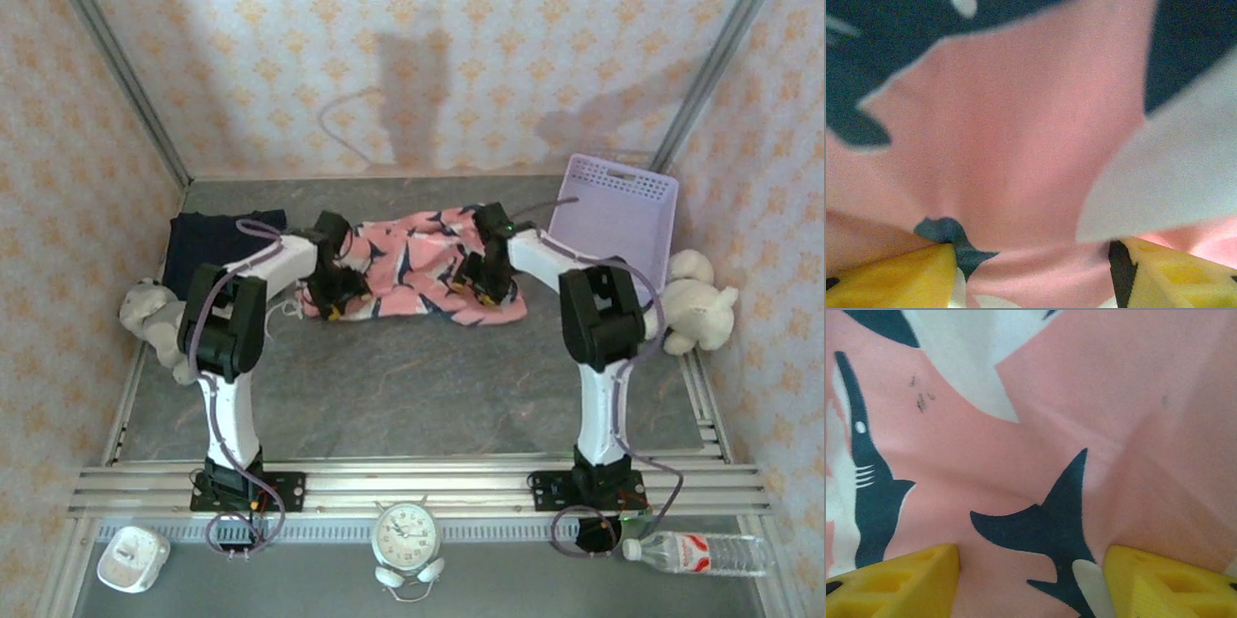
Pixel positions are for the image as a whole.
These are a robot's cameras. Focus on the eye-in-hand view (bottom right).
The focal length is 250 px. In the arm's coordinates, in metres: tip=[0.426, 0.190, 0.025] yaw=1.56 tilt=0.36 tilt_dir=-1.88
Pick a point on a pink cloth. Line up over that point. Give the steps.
Pink cloth: pixel (1083, 394)
Where the gripper would land: (1035, 555)
Gap right in the picture ~ 0.013 m
Gap up in the picture ~ 0.058 m
Picture right, in the arm's axes = (cos(yaw), sin(yaw)) = (cos(1.56), sin(1.56)) = (0.011, 1.000)
Picture up, in the arm's axes = (-sin(yaw), cos(yaw)) = (-1.000, 0.011)
Move = gap right * picture right + gap up * picture up = 0.013 * (0.011, 1.000) + 0.058 * (-1.000, 0.011) = (-0.058, 0.014) m
New position = tip + move = (0.426, 0.190) + (-0.058, 0.014) = (0.368, 0.204) m
Length of the move = sqrt((-0.058)**2 + 0.014**2) = 0.060 m
Lined up already (within 0.02 m)? 0.060 >= 0.02, so no
